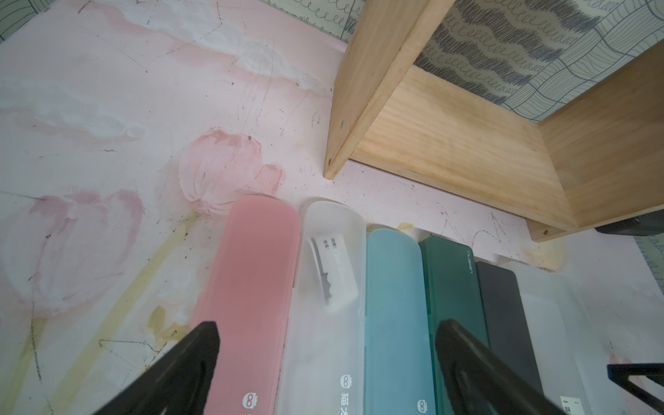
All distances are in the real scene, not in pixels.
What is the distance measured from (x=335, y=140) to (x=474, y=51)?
41.1 centimetres

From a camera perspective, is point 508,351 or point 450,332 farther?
point 508,351

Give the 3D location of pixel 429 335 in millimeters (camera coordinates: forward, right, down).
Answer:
(255, 112, 137)

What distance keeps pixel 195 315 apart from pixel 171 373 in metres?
0.154

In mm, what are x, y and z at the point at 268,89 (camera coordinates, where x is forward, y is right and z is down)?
(338, -86, -153)

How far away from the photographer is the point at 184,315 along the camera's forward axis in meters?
0.201

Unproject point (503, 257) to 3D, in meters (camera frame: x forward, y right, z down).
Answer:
(0.364, 0.275, 0.081)

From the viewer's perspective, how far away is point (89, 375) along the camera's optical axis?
168 mm

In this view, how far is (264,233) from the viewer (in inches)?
9.26

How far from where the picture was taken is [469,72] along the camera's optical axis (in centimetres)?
51.3

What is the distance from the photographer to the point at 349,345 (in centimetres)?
22.2

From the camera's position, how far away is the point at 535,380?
264 millimetres

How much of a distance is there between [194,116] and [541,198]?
1.616 ft

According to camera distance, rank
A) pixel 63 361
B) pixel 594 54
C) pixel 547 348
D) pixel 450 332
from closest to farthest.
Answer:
1. pixel 450 332
2. pixel 63 361
3. pixel 547 348
4. pixel 594 54

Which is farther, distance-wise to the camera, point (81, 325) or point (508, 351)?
point (508, 351)

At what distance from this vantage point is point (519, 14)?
418mm

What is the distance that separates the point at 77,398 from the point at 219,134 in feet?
0.793

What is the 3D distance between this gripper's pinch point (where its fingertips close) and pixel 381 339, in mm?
169

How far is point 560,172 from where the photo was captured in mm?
388

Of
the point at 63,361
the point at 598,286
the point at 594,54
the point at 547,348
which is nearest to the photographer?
the point at 63,361

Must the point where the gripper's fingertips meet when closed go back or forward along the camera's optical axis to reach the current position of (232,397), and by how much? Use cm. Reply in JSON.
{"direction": "forward", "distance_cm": 8.5}

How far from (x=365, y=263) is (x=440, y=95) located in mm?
277

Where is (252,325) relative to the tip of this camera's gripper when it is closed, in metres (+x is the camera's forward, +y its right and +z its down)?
(0.106, -0.065, 0.049)

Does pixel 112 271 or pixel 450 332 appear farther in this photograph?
pixel 112 271

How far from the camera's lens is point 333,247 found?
0.833 feet

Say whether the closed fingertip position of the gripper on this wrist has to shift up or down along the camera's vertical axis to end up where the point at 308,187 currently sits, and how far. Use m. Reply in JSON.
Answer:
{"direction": "up", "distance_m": 0.067}

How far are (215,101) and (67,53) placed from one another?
15.5cm
